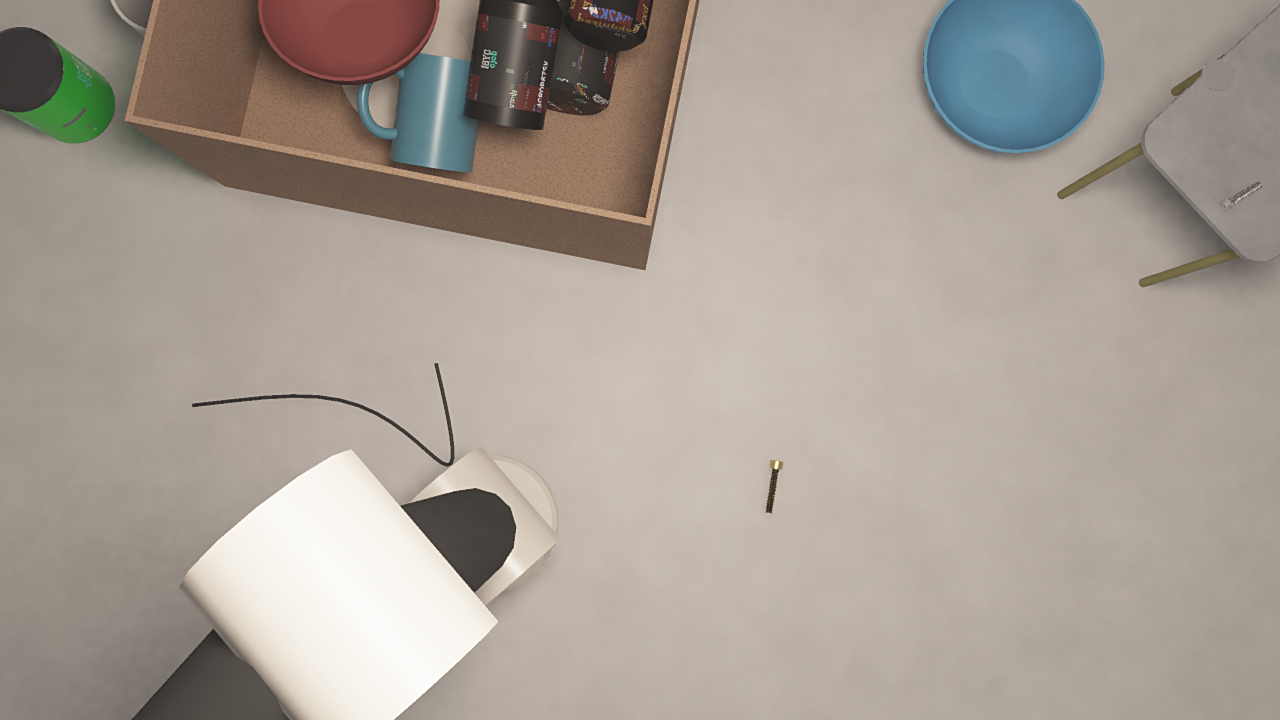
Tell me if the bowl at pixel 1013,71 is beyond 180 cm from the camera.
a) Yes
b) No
b
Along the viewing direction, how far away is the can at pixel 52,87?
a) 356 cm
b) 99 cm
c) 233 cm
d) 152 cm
b
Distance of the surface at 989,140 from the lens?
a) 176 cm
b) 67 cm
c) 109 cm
c
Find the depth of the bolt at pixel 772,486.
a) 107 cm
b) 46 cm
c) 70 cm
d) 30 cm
a
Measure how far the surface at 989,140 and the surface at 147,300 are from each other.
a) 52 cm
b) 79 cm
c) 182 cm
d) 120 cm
b
